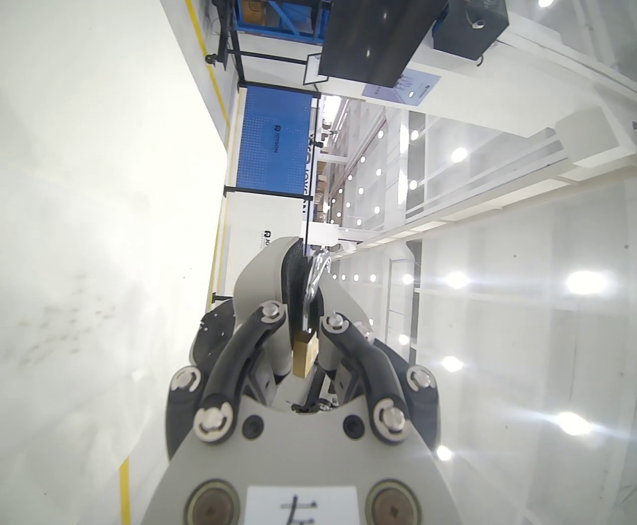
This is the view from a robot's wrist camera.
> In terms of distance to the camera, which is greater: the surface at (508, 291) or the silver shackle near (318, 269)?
the surface at (508, 291)
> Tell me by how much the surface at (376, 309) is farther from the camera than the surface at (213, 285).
321 centimetres
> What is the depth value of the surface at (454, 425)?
417 centimetres
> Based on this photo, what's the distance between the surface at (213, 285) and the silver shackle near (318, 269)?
309 centimetres
